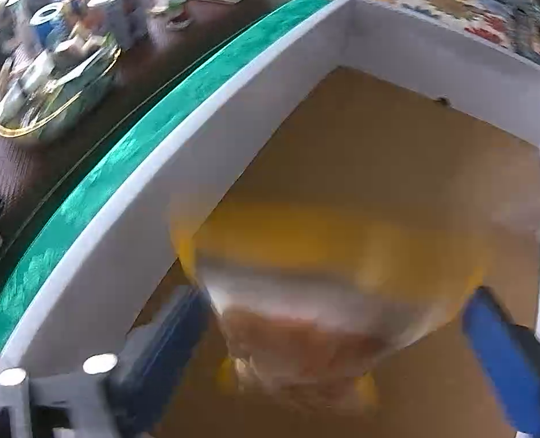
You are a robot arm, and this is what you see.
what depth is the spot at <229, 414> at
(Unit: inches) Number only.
8.0
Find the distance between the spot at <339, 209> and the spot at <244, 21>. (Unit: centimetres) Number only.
55.6
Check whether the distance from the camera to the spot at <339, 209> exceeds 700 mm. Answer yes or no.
no
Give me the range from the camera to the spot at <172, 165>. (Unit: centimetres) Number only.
22.0
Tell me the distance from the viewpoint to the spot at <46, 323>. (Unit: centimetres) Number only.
15.8
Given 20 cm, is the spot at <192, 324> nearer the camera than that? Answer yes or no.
yes
